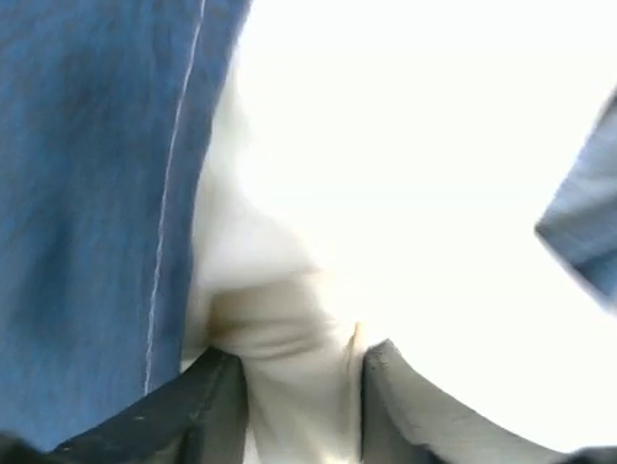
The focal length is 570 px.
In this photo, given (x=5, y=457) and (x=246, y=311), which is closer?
(x=5, y=457)

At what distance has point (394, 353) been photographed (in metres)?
0.12

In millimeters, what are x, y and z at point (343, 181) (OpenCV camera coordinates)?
(8, -12, 138)

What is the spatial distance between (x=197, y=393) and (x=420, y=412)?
0.04 m

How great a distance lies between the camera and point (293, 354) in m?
0.12

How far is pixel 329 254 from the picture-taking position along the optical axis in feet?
0.45

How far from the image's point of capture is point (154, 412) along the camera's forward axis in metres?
0.09

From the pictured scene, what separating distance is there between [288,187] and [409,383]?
51 mm

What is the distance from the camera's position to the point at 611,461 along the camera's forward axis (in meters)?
0.03

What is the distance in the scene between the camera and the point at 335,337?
4.95 inches

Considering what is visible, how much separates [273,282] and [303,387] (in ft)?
0.08

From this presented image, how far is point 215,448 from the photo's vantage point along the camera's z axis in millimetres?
91

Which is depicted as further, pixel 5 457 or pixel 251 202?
pixel 251 202

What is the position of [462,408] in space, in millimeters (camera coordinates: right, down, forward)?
(25, 28, 89)

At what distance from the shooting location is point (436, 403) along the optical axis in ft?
0.30

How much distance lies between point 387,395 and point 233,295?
4.9 cm

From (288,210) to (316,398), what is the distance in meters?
0.04

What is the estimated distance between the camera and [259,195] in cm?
12.4

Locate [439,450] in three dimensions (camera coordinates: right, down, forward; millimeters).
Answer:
(16, 27, 68)
